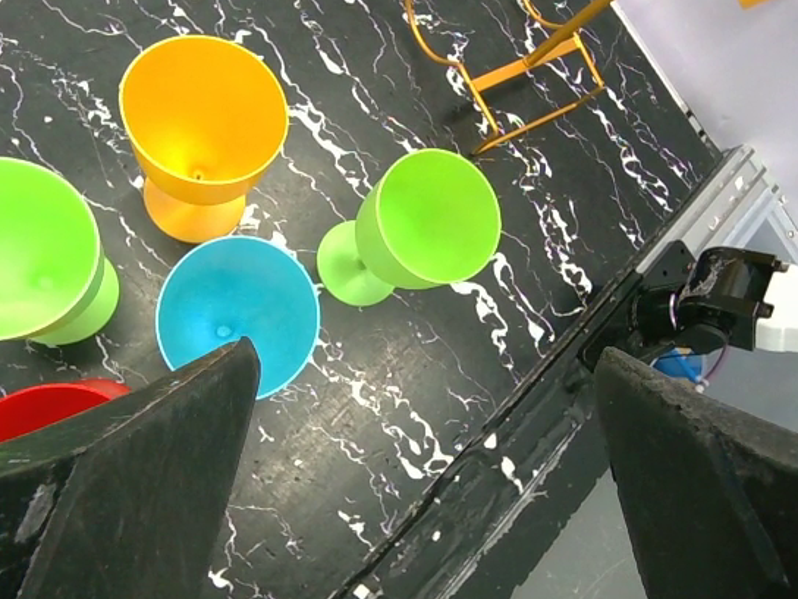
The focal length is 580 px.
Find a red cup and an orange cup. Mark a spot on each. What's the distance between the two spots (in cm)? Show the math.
Red cup: pixel (30, 417), depth ≈ 27.1 cm
Orange cup: pixel (206, 109), depth ≈ 34.9 cm
Offset in the image plane ≈ 17.8 cm
Depth offset = 34.9 - 27.1 = 7.8 cm
Distance = sqrt(offset in the image plane^2 + depth offset^2) = sqrt(17.8^2 + 7.8^2) = 19.4 cm
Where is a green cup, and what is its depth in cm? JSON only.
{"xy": [433, 219], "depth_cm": 40.3}
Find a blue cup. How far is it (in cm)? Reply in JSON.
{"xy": [242, 314], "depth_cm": 39.0}
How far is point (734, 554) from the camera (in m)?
0.079
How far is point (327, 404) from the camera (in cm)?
46.8
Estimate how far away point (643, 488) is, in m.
0.113
